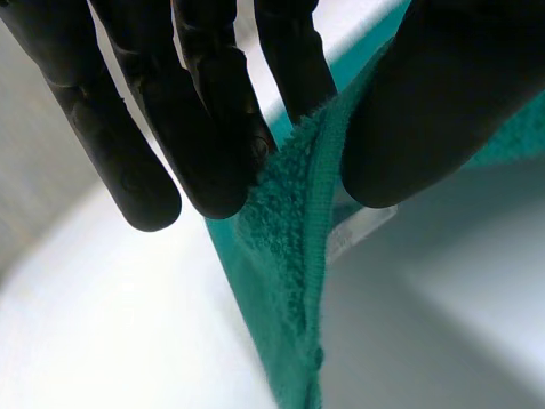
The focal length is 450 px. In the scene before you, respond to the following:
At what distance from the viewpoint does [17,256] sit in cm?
68.3

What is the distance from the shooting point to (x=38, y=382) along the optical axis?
1.370 ft

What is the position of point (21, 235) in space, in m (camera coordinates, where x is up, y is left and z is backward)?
(-0.048, 0.384, -0.677)

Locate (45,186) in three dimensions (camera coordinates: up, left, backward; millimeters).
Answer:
(26, 342, -670)

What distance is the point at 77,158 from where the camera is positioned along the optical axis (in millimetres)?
675

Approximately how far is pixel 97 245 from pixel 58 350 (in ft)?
0.515

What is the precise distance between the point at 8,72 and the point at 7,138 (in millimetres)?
90

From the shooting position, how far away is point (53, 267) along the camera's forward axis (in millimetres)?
596

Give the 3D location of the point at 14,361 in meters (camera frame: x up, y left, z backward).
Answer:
(-0.172, 0.282, -0.477)

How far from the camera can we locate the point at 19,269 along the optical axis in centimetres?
67.1

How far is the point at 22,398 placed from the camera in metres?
0.414

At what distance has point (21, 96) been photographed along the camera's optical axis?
0.620m

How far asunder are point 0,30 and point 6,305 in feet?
1.203

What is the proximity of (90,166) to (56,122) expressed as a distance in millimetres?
79

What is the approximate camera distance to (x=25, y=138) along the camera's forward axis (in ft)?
2.096

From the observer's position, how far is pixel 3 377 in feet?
1.524
